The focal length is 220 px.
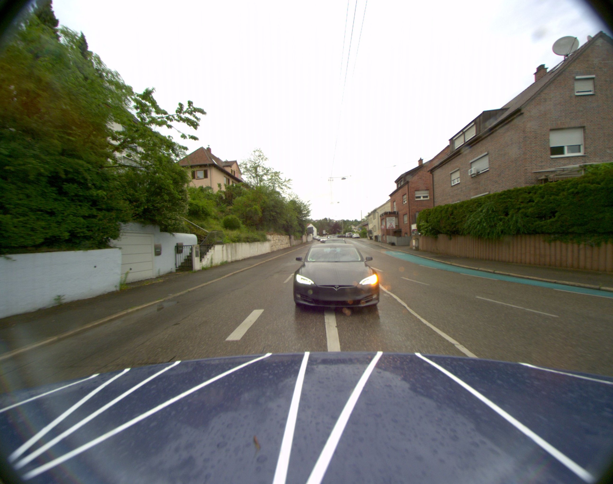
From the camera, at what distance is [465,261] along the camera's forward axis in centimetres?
1373

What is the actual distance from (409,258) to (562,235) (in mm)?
8055

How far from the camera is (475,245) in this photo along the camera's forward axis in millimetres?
13729

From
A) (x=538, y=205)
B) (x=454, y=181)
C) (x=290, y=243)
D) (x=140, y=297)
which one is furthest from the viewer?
(x=290, y=243)

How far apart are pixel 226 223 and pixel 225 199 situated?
9480 mm

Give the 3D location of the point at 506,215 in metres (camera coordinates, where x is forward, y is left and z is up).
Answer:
(11.93, -11.05, 1.62)

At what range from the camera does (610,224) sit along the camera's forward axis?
839 centimetres

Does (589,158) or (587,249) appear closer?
(587,249)

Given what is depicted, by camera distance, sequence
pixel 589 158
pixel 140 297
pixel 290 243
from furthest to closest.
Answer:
pixel 290 243
pixel 589 158
pixel 140 297

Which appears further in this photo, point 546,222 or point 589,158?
point 589,158

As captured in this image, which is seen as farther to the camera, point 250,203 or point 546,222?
point 250,203

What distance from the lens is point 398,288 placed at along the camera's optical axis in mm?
7274

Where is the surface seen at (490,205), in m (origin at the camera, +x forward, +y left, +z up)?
(12.01, -10.20, 2.17)

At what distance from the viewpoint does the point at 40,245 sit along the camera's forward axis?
5430 millimetres

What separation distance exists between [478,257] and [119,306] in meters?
17.9

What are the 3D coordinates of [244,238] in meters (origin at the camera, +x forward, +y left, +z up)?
(18.06, 5.34, 0.53)

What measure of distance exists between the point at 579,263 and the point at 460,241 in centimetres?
590

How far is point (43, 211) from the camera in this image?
17.2 feet

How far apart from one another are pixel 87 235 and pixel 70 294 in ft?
5.90

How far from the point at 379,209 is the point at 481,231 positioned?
108ft

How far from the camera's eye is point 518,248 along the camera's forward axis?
37.4ft

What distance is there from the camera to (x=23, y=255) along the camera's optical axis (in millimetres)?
5294

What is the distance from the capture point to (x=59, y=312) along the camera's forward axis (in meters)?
5.65
